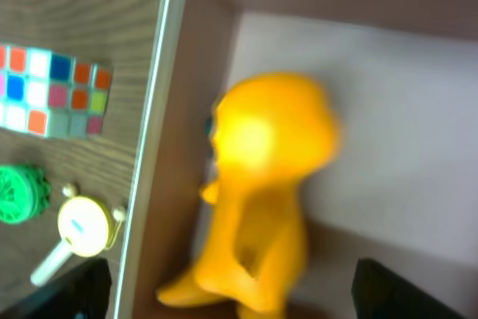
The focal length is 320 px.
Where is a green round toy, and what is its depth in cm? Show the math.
Pixel: (16, 188)
Edge pixels: (17, 165), (17, 223)
Apparent size = 223 − 165 = 58 px
Physical size ≈ 5.0 cm
Depth = focal length × physical size ÷ apparent size = 320 × 5.0 ÷ 58 = 27.6 cm
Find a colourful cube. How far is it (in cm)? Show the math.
Pixel: (48, 87)
Edge pixels: (37, 135), (53, 52)
Apparent size = √((53 − 37)² + (135 − 52)²) = 85 px
Physical size ≈ 5.4 cm
Depth = focal length × physical size ÷ apparent size = 320 × 5.4 ÷ 85 = 20.3 cm
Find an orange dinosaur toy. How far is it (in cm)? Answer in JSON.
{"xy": [275, 139], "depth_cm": 15.4}
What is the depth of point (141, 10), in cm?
23.9
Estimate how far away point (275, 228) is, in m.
0.16
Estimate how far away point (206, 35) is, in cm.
16.2
